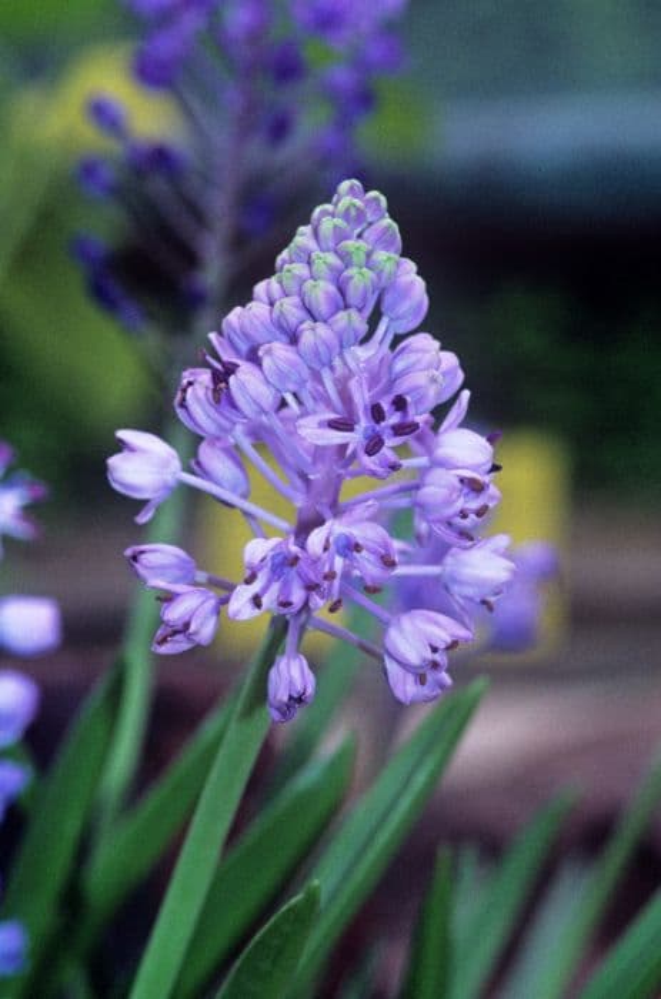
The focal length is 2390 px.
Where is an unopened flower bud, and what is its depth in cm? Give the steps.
Location: (143, 470)
Edges: (133, 430), (152, 515)
Size in the image = sqrt((152 - 133)**2 + (515 - 430)**2) = 87 px
Actual size ~ 1.3 cm
Depth = focal length * actual size / size in the image = 2390 * 1.3 / 87 = 35.7 cm
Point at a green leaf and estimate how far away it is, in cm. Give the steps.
Location: (383, 824)
Edges: (291, 992), (477, 681)
Size in the image = sqrt((477 - 291)**2 + (992 - 681)**2) = 362 px
Actual size ~ 6.7 cm
Depth = focal length * actual size / size in the image = 2390 * 6.7 / 362 = 44.2 cm
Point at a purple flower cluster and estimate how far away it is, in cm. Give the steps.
Location: (319, 437)
Edges: (310, 694), (340, 184)
Size in the image = sqrt((340 - 310)**2 + (694 - 184)**2) = 511 px
Actual size ~ 7.6 cm
Depth = focal length * actual size / size in the image = 2390 * 7.6 / 511 = 35.5 cm
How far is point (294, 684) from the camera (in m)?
0.352
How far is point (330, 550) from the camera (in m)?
0.346
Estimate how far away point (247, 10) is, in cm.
61.4
